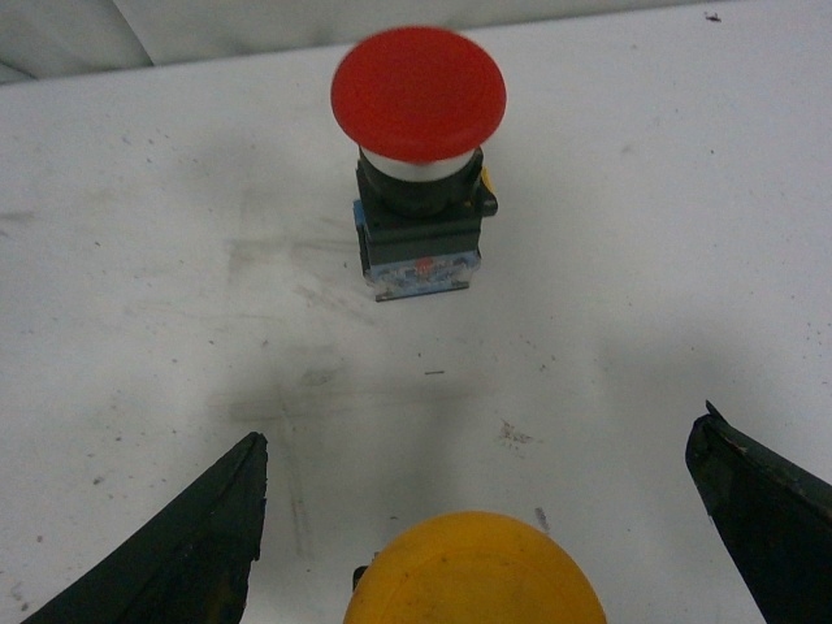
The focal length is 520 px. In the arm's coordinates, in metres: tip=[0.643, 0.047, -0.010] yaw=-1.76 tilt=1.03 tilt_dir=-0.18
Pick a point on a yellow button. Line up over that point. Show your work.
Yellow button: at (475, 575)
Going straight down, the gripper lands at: (444, 487)
Error right in the picture ≈ 0.001 m
Error up in the picture ≈ -0.025 m
Picture right, in the arm's axes = (cos(yaw), sin(yaw)) = (cos(-1.76), sin(-1.76)) = (-0.188, -0.982)
Picture up, in the arm's axes = (-sin(yaw), cos(yaw)) = (0.982, -0.188)
Move = error right × picture right + error up × picture up = 0.001 × (-0.188, -0.982) + (-0.025) × (0.982, -0.188) = (-0.025, 0.004) m
Goal = tip + move = (0.643, 0.047) + (-0.025, 0.004) = (0.618, 0.051) m
Distance to move = √((-0.025)² + 0.004²) = 0.025 m
Already lined up (within 0.02 m)? 0.025 ≥ 0.02, so no
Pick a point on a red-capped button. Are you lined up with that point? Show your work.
Red-capped button: at (419, 91)
Going straight down, the gripper lands at: (444, 487)
Error right in the picture ≈ -0.008 m
Error up in the picture ≈ 0.068 m
Picture right, in the arm's axes = (cos(yaw), sin(yaw)) = (cos(-1.76), sin(-1.76)) = (-0.188, -0.982)
Picture up, in the arm's axes = (-sin(yaw), cos(yaw)) = (0.982, -0.188)
Move = error right × picture right + error up × picture up = -0.008 × (-0.188, -0.982) + 0.068 × (0.982, -0.188) = (0.068, -0.005) m
Goal = tip + move = (0.643, 0.047) + (0.068, -0.005) = (0.711, 0.042) m
Distance to move = √(0.068² + (-0.005)²) = 0.068 m
Lined up (within 0.02 m)? 0.068 ≥ 0.02, so no
